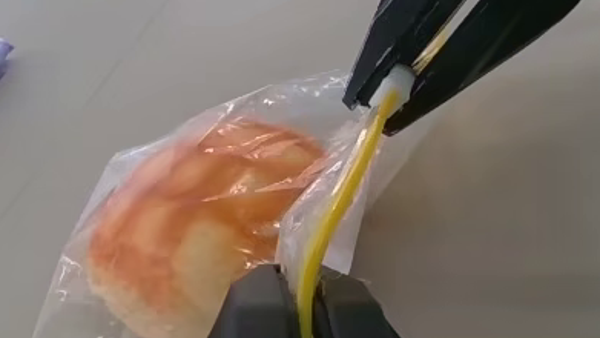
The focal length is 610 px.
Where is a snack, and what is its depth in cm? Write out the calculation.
Pixel: (194, 217)
Edge pixels: (116, 317), (276, 126)
Span in pixels = sqrt((276 - 116)**2 + (317 - 126)**2) = 249 px
True span ~ 7.8 cm
Depth = focal length * true span / span in pixels = 610 * 7.8 / 249 = 19.1 cm
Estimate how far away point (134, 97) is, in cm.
36.4
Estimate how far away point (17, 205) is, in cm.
31.6
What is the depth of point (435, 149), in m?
0.220
